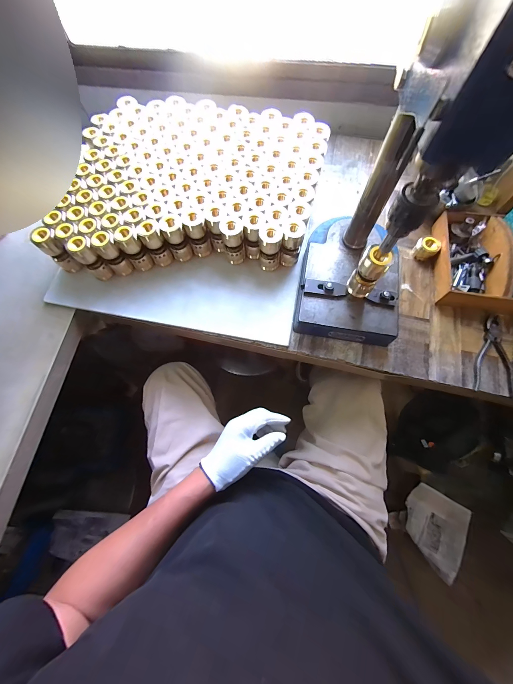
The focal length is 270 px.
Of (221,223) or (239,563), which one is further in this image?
(221,223)

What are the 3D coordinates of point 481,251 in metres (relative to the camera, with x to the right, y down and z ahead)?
(0.443, -0.179, 0.522)

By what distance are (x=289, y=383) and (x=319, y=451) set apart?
641mm

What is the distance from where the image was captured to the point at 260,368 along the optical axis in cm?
121.8

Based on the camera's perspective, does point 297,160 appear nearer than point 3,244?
Yes

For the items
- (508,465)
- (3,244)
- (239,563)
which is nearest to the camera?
(239,563)

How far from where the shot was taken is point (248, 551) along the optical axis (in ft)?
0.976

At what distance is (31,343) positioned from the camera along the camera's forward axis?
0.508 m

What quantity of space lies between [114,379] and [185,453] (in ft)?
2.993

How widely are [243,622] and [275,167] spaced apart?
2.122ft

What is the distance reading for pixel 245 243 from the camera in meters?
0.529

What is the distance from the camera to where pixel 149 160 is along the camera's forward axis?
21.15 inches

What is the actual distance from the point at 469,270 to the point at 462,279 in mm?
19

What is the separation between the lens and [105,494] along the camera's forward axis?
1119 mm

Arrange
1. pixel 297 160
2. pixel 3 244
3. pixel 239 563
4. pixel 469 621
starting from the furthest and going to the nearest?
pixel 469 621 → pixel 3 244 → pixel 297 160 → pixel 239 563

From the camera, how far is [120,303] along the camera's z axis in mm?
528

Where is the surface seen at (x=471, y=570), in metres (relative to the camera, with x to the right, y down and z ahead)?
(0.807, 0.859, 0.999)

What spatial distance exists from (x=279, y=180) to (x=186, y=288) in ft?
0.900

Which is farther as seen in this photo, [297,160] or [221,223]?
[297,160]

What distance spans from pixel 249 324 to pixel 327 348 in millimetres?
156

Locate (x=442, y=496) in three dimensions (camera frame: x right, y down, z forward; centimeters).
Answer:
(69.8, 57.8, 99.6)

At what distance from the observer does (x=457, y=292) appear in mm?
480

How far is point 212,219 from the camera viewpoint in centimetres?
49.2
